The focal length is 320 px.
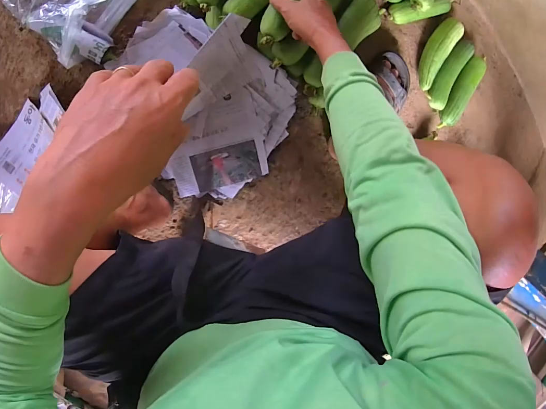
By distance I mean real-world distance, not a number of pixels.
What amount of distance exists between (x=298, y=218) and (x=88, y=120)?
2.020 ft

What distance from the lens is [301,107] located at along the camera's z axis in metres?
0.66

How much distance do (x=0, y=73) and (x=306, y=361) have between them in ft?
2.62

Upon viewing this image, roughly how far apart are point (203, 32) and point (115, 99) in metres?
0.43

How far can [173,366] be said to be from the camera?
12.61 inches

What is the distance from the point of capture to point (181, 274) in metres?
0.38

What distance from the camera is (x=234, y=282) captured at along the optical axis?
16.86 inches

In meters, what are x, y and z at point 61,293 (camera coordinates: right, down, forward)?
(-0.152, 0.067, 0.191)

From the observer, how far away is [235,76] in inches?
22.90

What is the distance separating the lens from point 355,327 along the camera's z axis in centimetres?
35.1

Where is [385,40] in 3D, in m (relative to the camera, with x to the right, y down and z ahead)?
(0.271, -0.359, 0.625)

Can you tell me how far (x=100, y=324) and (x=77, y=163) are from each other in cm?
20.7

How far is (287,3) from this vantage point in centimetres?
43.4

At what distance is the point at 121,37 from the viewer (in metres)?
0.53

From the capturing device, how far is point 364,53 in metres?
0.60

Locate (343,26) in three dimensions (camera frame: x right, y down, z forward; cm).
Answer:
(15.2, -33.4, 53.9)

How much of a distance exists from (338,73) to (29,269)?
388 millimetres
